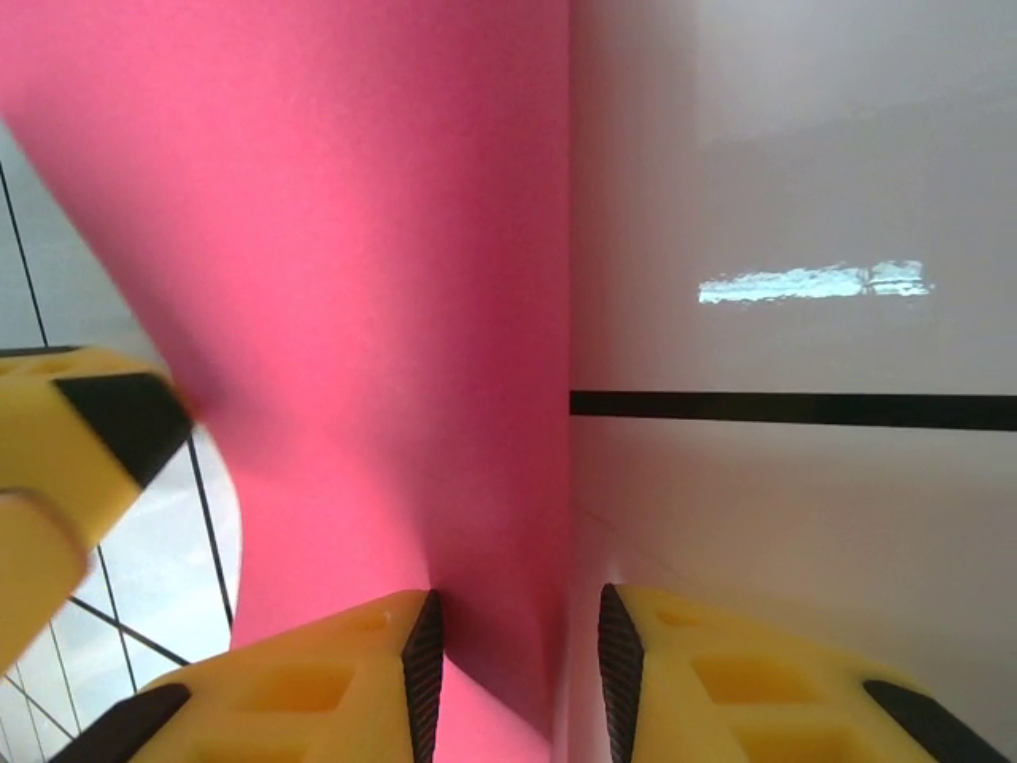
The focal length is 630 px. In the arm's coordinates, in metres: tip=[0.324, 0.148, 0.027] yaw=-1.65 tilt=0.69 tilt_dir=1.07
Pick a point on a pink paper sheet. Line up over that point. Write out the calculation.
Pink paper sheet: at (315, 186)
Where the gripper would land: (553, 595)
Offset right in the picture: about -0.034 m
Offset up in the picture: about 0.064 m
Picture right, in the arm's axes = (cos(yaw), sin(yaw)) = (cos(-1.65), sin(-1.65)) = (-0.079, -0.997)
Picture up, in the arm's axes = (-sin(yaw), cos(yaw)) = (0.997, -0.079)
Move = offset right * picture right + offset up * picture up = -0.034 * (-0.079, -0.997) + 0.064 * (0.997, -0.079) = (0.066, 0.029) m
New position = tip + move = (0.324, 0.148) + (0.066, 0.029) = (0.390, 0.177) m
Length of the move = sqrt(0.066^2 + 0.029^2) = 0.072 m
Already lined up (within 0.02 m)? 0.072 >= 0.02, so no
